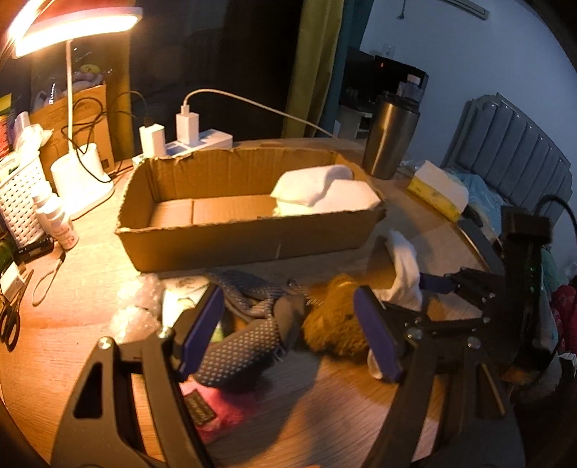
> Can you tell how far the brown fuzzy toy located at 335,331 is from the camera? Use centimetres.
15.2 cm.
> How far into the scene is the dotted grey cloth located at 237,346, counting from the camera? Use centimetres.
12.4 cm.
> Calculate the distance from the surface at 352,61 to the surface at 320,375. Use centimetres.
163.3 cm.
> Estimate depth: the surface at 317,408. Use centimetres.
12.7 cm.
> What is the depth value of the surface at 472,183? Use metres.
1.191 m.
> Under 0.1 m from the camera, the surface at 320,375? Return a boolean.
False
